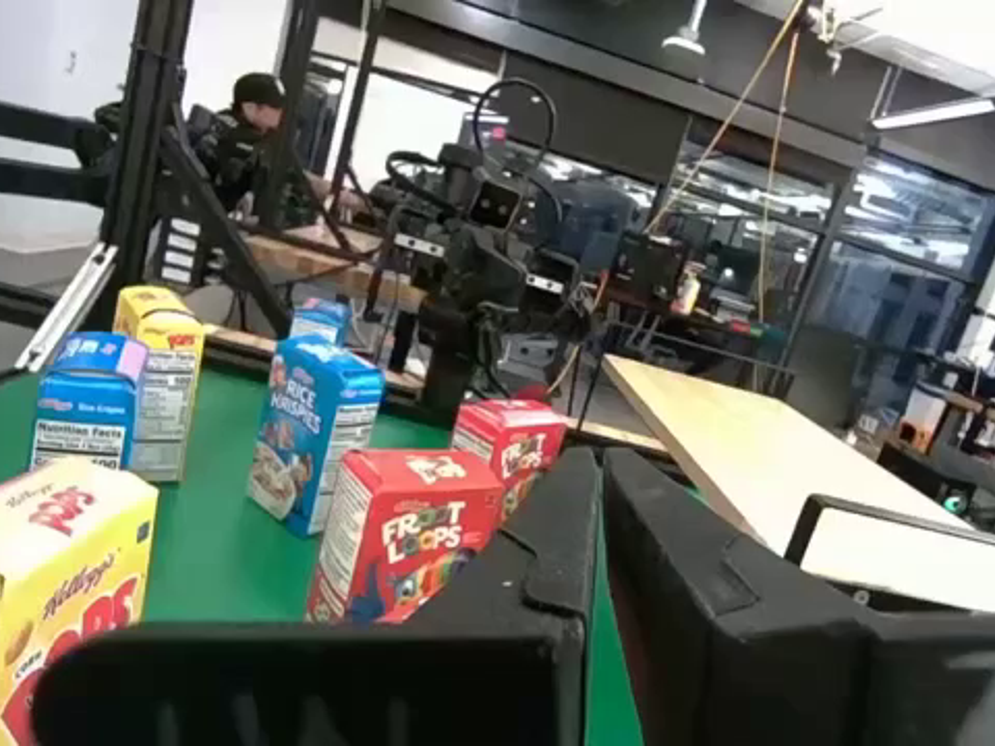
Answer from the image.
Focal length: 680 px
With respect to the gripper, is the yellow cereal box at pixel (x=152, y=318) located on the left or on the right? left
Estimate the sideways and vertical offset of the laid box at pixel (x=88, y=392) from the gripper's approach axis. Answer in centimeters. left 24.6 and down 7.6
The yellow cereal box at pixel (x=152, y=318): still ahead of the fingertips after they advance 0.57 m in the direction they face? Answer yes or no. no
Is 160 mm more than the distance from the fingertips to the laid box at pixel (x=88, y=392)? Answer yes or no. no
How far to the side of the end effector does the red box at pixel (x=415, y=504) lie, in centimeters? left 8.2
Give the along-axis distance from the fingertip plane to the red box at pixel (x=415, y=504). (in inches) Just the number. 8.6
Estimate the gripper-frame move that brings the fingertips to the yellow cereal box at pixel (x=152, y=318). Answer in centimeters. left 28.0, down 7.2 and forward 34.3
